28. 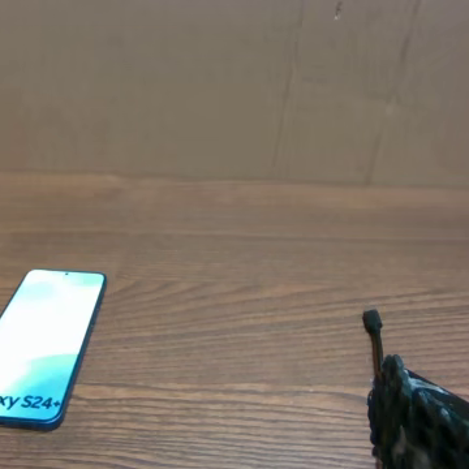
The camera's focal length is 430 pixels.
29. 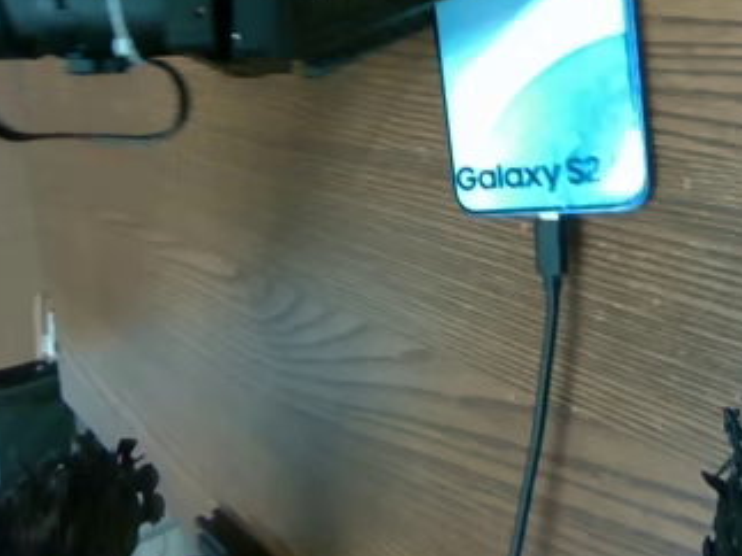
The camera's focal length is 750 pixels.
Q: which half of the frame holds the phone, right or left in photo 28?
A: left
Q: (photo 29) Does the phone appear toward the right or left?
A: right
